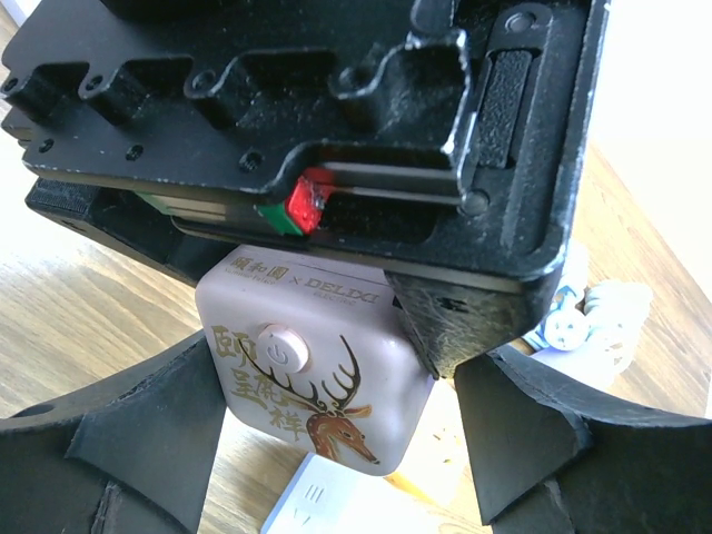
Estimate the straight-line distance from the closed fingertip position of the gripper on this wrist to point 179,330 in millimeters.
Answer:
164

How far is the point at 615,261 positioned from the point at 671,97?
0.666ft

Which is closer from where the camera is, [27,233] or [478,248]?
[478,248]

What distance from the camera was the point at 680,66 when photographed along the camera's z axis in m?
0.488

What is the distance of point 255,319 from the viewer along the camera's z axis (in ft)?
0.355

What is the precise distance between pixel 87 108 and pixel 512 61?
0.067 metres

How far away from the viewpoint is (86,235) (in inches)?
4.04

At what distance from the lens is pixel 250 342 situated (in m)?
0.113

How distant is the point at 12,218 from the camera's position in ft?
0.787

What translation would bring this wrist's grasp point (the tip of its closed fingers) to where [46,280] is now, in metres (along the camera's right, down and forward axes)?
(-0.169, -0.013, 0.093)

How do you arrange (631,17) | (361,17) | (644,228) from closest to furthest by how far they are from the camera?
(361,17), (631,17), (644,228)

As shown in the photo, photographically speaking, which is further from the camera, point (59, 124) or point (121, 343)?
point (121, 343)

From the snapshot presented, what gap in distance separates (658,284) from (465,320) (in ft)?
2.171

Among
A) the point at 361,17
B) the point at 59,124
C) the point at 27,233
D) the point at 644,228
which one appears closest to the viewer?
the point at 361,17

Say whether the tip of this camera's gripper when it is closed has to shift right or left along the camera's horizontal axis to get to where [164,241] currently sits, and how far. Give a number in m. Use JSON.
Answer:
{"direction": "left", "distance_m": 0.042}

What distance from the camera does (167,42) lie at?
0.203ft

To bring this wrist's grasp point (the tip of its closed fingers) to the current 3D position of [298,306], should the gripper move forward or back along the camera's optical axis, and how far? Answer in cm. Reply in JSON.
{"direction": "back", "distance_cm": 4.7}

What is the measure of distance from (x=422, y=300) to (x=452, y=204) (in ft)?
0.062

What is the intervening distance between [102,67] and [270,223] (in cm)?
3.5

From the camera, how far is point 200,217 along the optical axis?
71 millimetres

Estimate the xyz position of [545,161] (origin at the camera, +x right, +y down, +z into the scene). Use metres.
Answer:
(0.023, -0.014, 0.055)

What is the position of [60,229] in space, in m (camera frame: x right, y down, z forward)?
(-0.171, -0.023, 0.251)

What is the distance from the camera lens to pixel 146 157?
0.062m

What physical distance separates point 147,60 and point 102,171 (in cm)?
1.7

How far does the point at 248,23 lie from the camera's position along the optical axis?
0.057 m

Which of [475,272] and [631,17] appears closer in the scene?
[475,272]

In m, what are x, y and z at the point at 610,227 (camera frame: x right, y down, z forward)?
(0.325, -0.055, 0.562)
